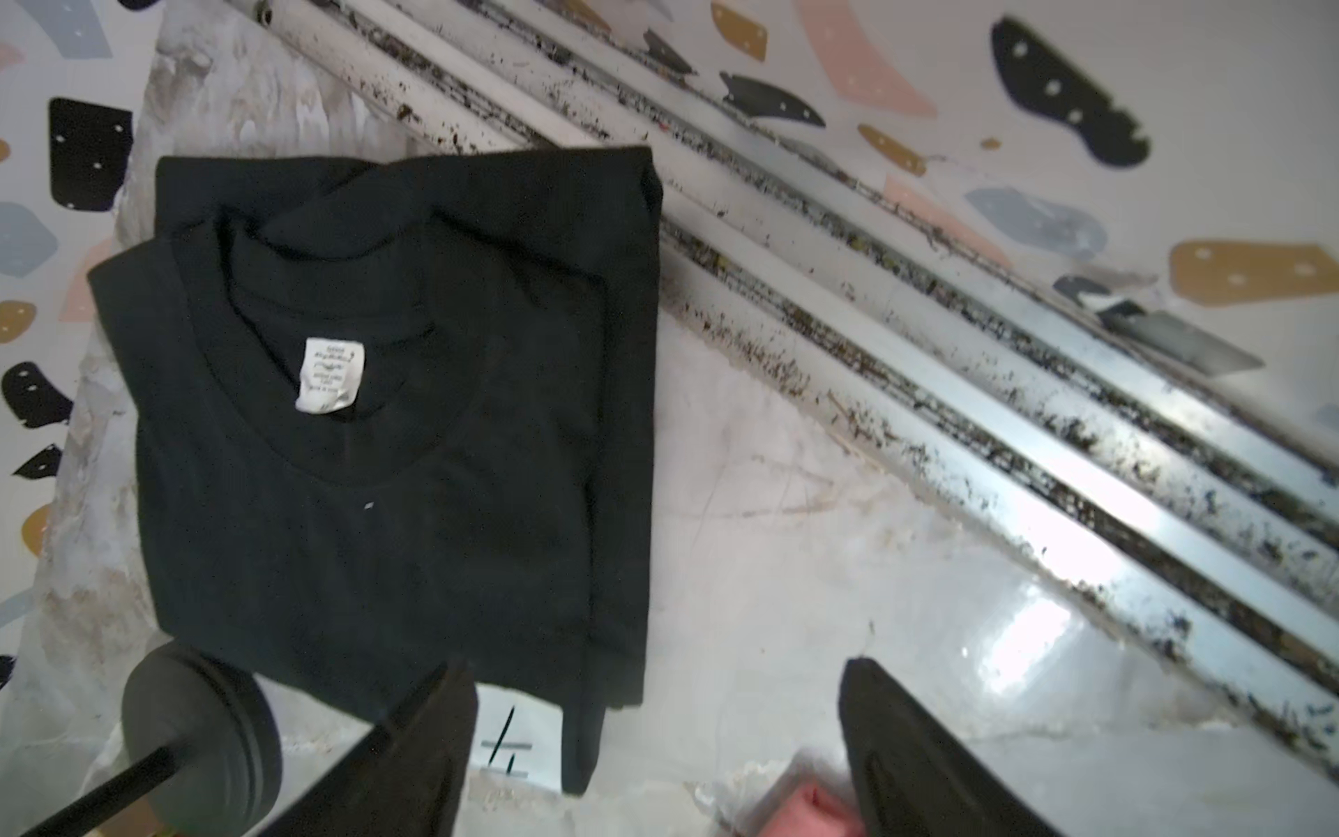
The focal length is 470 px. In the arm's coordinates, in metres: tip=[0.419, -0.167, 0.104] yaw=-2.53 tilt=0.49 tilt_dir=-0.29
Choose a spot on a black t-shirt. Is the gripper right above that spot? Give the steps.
Black t-shirt: at (406, 507)
Going straight down, the gripper lands at: (734, 540)
Error right in the image ≈ -0.132 m
Error up in the image ≈ 0.006 m
Image right, in the arm's axes = (cos(yaw), sin(yaw)) = (cos(-2.53), sin(-2.53)) = (-0.819, -0.574)
Image up, in the arm's axes = (-sin(yaw), cos(yaw)) = (0.574, -0.819)
Move = error right · image right + error up · image up = -0.132 · (-0.819, -0.574) + 0.006 · (0.574, -0.819) = (0.112, 0.071) m
Goal = tip + move = (0.419, -0.167) + (0.112, 0.071) = (0.531, -0.096) m
Length of the move = √(0.112² + 0.071²) = 0.133 m
Lined up (within 0.02 m)? 0.133 ≥ 0.02, so no
